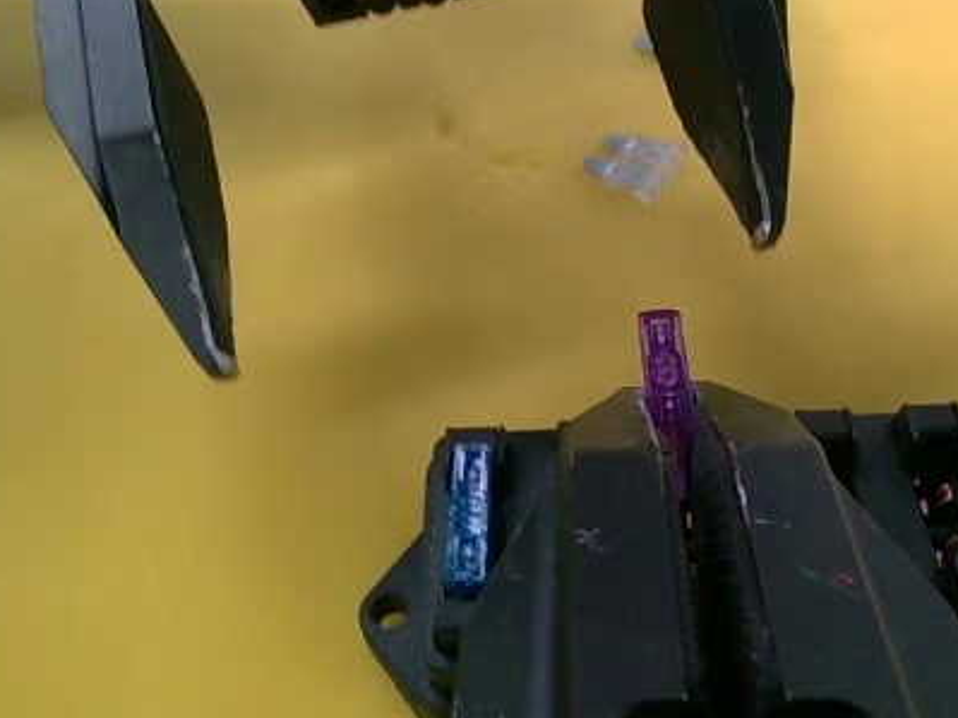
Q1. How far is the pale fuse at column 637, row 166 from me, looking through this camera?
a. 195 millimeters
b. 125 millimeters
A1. a.

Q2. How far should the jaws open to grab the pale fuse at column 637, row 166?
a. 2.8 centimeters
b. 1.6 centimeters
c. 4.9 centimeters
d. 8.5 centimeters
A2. b.

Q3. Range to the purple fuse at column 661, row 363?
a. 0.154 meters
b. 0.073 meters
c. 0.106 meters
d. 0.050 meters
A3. c.

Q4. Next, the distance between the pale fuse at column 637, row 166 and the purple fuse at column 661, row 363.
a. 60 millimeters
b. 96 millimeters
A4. b.

